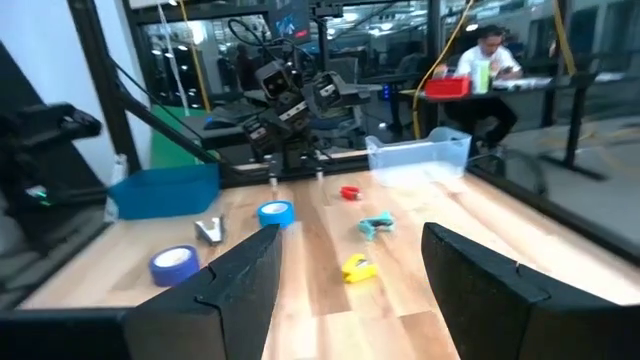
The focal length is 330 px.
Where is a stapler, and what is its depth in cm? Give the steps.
Location: (376, 224)
Edges: (362, 232), (392, 218)
Apparent size = sqrt((392 - 362)**2 + (232 - 218)**2) = 33 px
True size ~ 4.9 cm
Depth = focal length * true size / apparent size = 330 * 4.9 / 33 = 49.0 cm
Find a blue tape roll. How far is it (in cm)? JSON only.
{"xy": [174, 264], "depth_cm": 42.0}
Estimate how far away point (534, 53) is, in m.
3.505
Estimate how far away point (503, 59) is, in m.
2.512
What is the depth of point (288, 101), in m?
0.580
